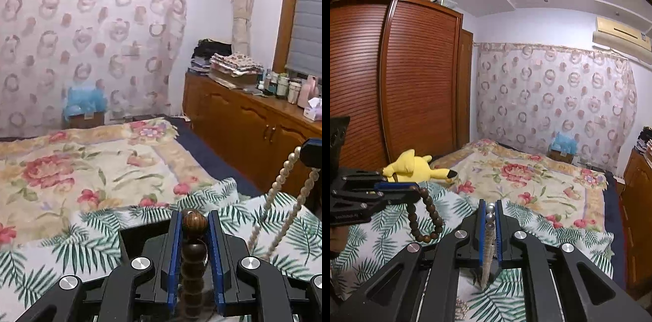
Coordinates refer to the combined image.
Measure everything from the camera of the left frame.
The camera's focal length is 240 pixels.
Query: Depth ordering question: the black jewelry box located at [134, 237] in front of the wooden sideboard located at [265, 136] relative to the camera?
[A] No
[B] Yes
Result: [B] Yes
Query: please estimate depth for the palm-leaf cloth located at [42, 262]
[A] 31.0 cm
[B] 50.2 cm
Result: [A] 31.0 cm
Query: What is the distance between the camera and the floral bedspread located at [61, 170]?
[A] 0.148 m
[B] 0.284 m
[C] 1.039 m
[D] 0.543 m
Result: [C] 1.039 m
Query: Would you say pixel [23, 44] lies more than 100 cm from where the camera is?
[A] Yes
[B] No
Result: [A] Yes
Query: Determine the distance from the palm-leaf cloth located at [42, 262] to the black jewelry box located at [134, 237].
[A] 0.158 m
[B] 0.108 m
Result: [A] 0.158 m
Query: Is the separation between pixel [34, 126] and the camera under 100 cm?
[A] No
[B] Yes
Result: [A] No
